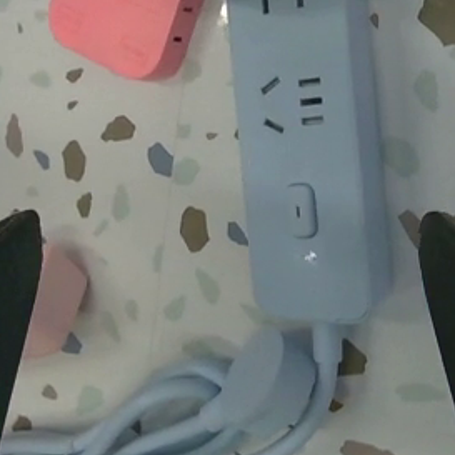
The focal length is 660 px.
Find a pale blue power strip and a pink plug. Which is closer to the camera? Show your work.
Pale blue power strip: pixel (297, 35), depth: about 21.7 cm
Pink plug: pixel (64, 282), depth: about 28.8 cm
Depths: 21.7 < 28.8
Answer: pale blue power strip
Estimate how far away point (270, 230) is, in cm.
22.6
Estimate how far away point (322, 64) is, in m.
0.214
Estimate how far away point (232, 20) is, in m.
0.228
